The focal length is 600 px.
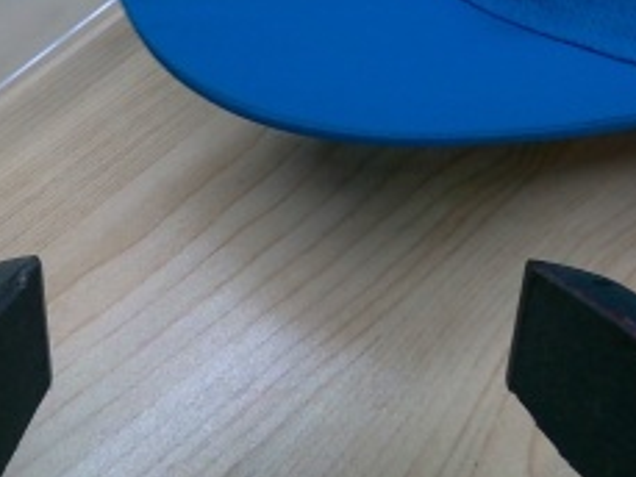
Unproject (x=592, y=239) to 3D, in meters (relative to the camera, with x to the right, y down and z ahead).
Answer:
(0.065, 0.001, 0.157)

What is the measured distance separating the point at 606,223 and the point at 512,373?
76 millimetres

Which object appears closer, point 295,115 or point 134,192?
point 295,115

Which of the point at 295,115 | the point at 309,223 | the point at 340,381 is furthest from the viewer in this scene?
the point at 309,223

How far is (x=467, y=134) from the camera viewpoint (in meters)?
0.12

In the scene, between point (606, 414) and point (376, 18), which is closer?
point (606, 414)

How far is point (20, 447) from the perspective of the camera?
13.0 centimetres

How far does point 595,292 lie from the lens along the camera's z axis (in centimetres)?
8.5

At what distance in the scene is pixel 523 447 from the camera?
5.08 inches

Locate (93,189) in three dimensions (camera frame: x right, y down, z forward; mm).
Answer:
(-67, -15, 172)

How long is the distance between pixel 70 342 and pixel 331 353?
66 mm

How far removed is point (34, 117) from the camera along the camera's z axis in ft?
0.63

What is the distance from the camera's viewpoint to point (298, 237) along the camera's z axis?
160 millimetres

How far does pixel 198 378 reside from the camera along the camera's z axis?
13.9cm

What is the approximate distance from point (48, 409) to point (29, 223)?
5.9 cm

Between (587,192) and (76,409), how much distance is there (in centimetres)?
13.8

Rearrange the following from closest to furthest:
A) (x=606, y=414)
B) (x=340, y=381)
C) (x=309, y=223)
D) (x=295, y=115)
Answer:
1. (x=606, y=414)
2. (x=295, y=115)
3. (x=340, y=381)
4. (x=309, y=223)

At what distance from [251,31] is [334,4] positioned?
2.0 cm

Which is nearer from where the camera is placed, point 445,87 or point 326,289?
point 445,87

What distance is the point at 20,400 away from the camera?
81mm

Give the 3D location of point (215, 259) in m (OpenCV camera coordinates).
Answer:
(-0.027, 0.006, 0.158)

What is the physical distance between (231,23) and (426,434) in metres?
0.10

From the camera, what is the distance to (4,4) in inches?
7.20
